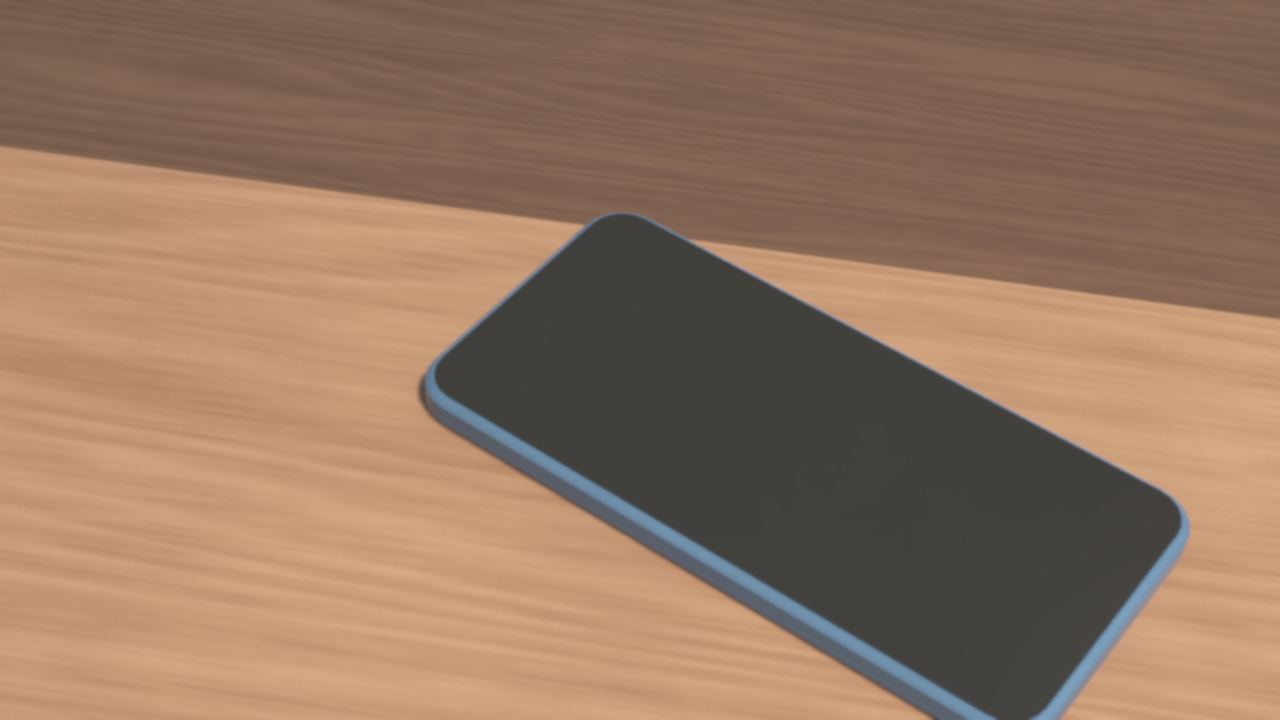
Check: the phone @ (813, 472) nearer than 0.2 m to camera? no
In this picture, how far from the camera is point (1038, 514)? around 0.467 m
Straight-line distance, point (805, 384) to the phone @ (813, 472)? around 0.025 m
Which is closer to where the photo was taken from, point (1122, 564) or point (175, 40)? point (1122, 564)
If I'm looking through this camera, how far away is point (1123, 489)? around 0.472 m
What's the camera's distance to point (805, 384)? around 0.490 m
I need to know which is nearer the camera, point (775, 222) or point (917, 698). point (917, 698)
